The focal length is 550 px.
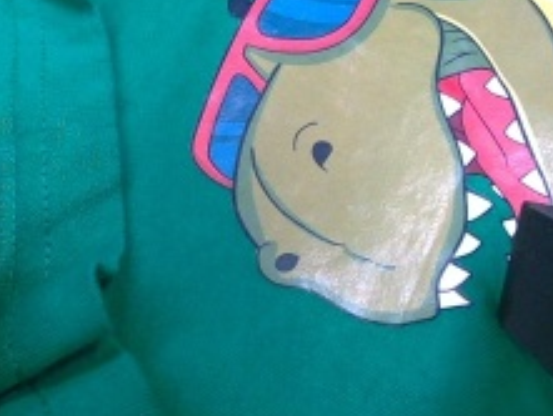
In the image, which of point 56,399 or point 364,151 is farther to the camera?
point 364,151

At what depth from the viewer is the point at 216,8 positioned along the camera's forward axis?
115 mm

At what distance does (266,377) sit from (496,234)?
0.05 metres

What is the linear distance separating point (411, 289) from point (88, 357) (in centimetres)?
5.7

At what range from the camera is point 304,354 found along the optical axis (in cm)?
8.6

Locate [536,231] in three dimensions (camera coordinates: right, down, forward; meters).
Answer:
(0.037, 0.003, 0.086)

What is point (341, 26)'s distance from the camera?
127mm

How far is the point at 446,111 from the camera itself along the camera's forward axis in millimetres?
118

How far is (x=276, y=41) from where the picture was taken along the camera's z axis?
4.83 inches

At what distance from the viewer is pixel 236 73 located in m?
0.11

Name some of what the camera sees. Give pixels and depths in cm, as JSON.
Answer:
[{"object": "folded-in sleeve", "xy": [46, 134], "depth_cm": 9.3}]

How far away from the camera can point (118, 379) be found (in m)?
0.08

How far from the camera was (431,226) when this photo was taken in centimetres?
10.7

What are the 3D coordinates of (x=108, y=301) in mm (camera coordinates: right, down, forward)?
(-27, 15, 85)

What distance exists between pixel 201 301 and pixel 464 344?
4.1cm

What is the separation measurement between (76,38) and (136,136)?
2.6 centimetres

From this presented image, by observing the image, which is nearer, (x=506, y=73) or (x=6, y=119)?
(x=6, y=119)
